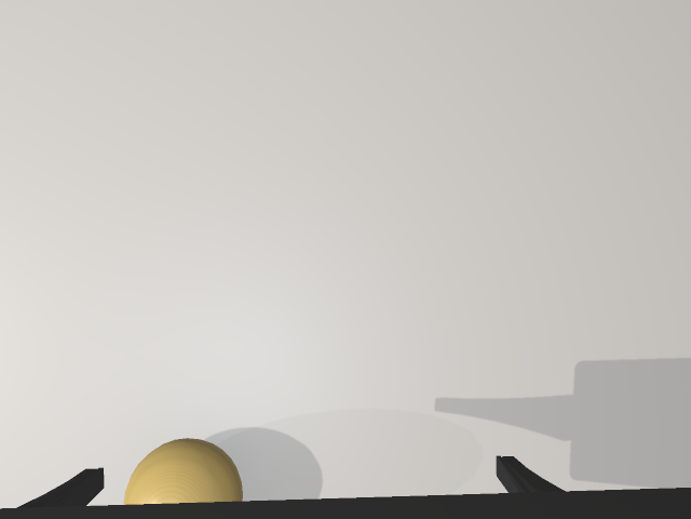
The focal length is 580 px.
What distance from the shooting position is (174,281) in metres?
0.248

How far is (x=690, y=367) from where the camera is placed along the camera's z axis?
24.8cm

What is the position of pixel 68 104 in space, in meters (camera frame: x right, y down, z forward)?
(-0.121, -0.068, 0.255)

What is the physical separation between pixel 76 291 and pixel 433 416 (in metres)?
0.159

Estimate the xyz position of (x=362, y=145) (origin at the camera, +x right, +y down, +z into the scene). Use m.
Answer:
(0.007, -0.050, 0.255)

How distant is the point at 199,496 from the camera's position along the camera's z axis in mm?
201

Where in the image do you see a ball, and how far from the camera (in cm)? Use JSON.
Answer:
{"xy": [185, 475], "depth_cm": 20.3}

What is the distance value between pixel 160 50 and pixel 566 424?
0.238 m

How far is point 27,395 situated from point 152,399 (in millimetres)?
52

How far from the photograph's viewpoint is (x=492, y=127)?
257 mm

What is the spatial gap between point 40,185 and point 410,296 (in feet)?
0.544

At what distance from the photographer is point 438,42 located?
0.261 meters

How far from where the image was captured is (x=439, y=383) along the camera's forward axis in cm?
24.6

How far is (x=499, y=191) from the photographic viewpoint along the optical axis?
0.835 feet

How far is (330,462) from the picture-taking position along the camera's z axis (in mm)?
242
